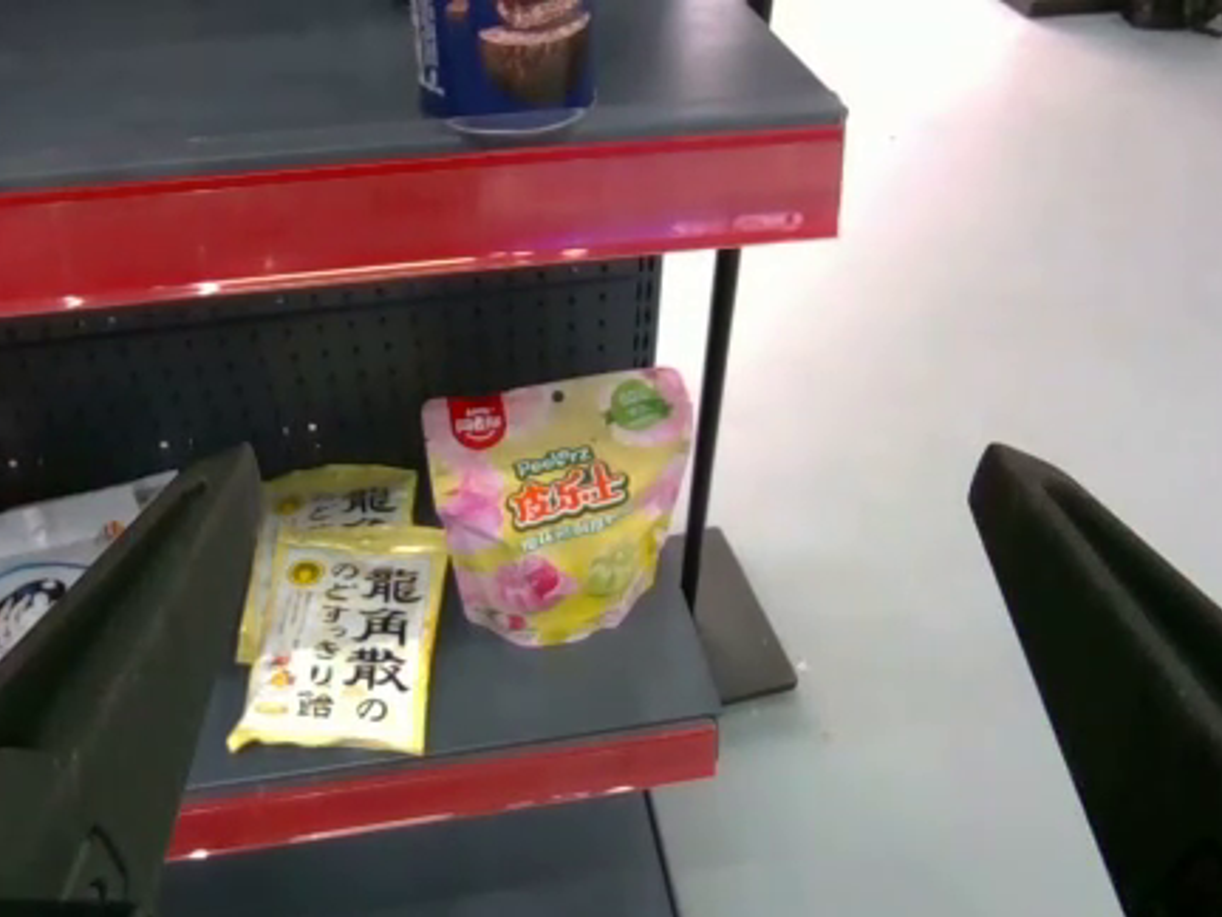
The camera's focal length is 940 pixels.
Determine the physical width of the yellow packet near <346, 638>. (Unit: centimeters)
about 12.0 cm
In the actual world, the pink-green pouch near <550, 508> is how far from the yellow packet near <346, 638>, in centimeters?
about 18.0 cm
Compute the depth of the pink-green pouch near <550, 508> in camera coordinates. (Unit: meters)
about 0.622 m
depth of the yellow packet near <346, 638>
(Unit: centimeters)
about 67.2 cm
